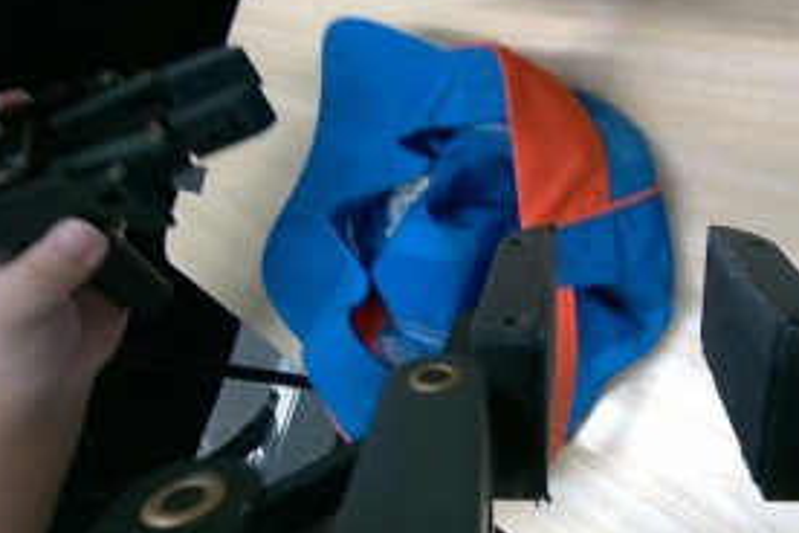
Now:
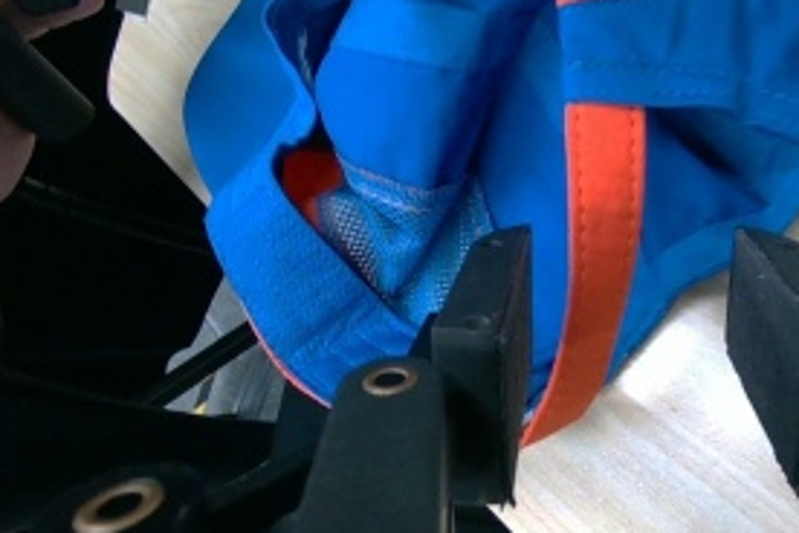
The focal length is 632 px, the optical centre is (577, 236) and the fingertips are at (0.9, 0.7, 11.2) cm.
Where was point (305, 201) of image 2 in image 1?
[369, 341]
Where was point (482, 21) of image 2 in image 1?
[478, 234]
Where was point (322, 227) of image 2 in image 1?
[381, 357]
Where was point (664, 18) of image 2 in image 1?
[579, 238]
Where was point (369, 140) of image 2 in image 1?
[413, 304]
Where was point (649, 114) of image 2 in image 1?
[576, 289]
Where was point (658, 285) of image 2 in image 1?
[592, 377]
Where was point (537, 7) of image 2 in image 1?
[508, 218]
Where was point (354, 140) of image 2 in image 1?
[403, 304]
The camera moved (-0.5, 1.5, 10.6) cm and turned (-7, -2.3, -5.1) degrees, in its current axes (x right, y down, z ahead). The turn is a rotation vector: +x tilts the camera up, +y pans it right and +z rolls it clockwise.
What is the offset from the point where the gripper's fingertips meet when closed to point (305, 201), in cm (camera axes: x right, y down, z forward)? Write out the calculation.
In image 1: (369, 341)
Lens distortion: small
With the camera's turn undone = (369, 341) rotated by (7, 2.3, 5.1) degrees = (394, 245)
Shift in x = 394 - 305 = 89 px
Pixels from centre = 394 - 577 = -183 px
Depth = (focal length * move right - pixels from centre * move ahead) / shift = (632 * (-0.5) - (-183) * 10.6) / 89 = (-316 - (-1939.8)) / 89 = 1623.8 / 89 = 18.2 cm
Right of the camera = (x - centre x) * depth / focal length = (305 - 577) * 18.2 / 632 = -7.8 cm
Down from the camera = (y - centre y) * depth / focal length = (201 - 236) * 18.2 / 632 = -1.0 cm
From the fingertips = (right, down, depth) - fingertips = (-7.8, -1.0, 18.2) - (0.9, 0.7, 11.2) = (-8.7, -1.7, 7.0) cm
Between the fingers? no
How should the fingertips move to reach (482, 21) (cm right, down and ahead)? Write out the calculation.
In image 1: (478, 234)
Lens distortion: small
With the camera's turn undone = (478, 234) rotated by (7, 2.3, 5.1) degrees = (507, 149)
Shift in y = 149 - 21 = 128 px
Pixels from centre = 149 - 236 = -87 px
Depth = (focal length * move down - pixels from centre * move ahead) / shift = (632 * 1.5 - (-87) * 10.6) / 128 = (948 - (-922.2)) / 128 = 1870.2 / 128 = 14.6 cm
Right of the camera = (x - centre x) * depth / focal length = (482 - 577) * 14.6 / 632 = -2.2 cm
Down from the camera = (y - centre y) * depth / focal length = (21 - 236) * 14.6 / 632 = -5.0 cm
From the fingertips = (right, down, depth) - fingertips = (-2.2, -5.0, 14.6) - (0.9, 0.7, 11.2) = (-3.1, -5.7, 3.4) cm
Between the fingers? no
